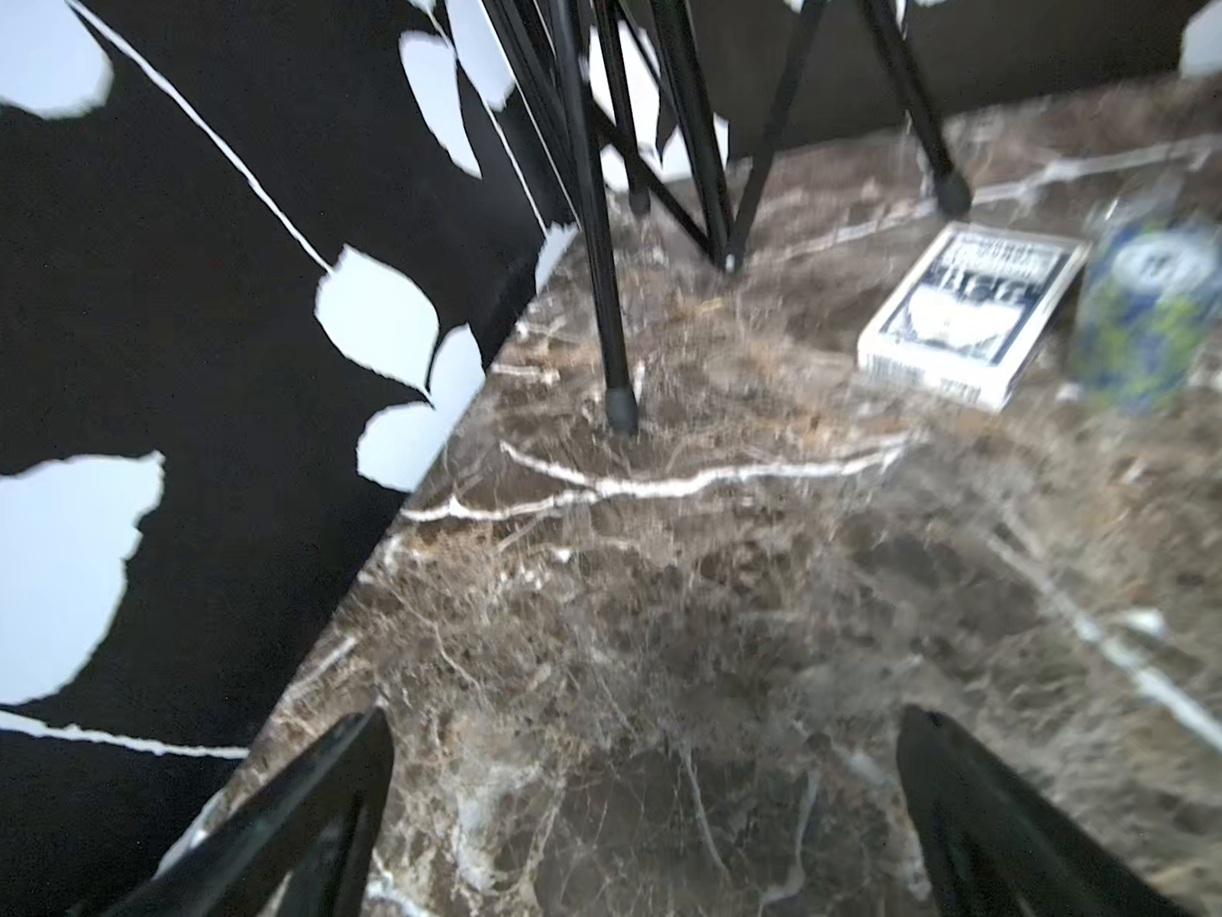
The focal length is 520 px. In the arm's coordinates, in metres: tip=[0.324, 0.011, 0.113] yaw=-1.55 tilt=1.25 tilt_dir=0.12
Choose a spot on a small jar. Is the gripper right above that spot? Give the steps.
Small jar: at (1145, 318)
Spot straight below the gripper: (745, 836)
Gap right in the image ≈ 0.168 m
Gap up in the image ≈ 0.127 m
Image right, in the arm's axes = (cos(yaw), sin(yaw)) = (cos(-1.55), sin(-1.55)) = (0.021, -1.000)
Image up, in the arm's axes = (-sin(yaw), cos(yaw)) = (1.000, 0.021)
Move = gap right × image right + gap up × image up = 0.168 × (0.021, -1.000) + 0.127 × (1.000, 0.021) = (0.131, -0.165) m
New position = tip + move = (0.324, 0.011) + (0.131, -0.165) = (0.455, -0.154) m
Distance to move = √(0.131² + (-0.165)²) = 0.211 m
Lined up (within 0.02 m)? 0.211 ≥ 0.02, so no
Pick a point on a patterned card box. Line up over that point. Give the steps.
Patterned card box: at (970, 312)
Spot straight below the gripper: (745, 836)
Gap right in the image ≈ 0.134 m
Gap up in the image ≈ 0.179 m
Image right, in the arm's axes = (cos(yaw), sin(yaw)) = (cos(-1.55), sin(-1.55)) = (0.021, -1.000)
Image up, in the arm's axes = (-sin(yaw), cos(yaw)) = (1.000, 0.021)
Move = gap right × image right + gap up × image up = 0.134 × (0.021, -1.000) + 0.179 × (1.000, 0.021) = (0.182, -0.130) m
New position = tip + move = (0.324, 0.011) + (0.182, -0.130) = (0.506, -0.119) m
Distance to move = √(0.182² + (-0.130)²) = 0.224 m
Lined up before the move (within 0.02 m)? 0.224 ≥ 0.02, so no
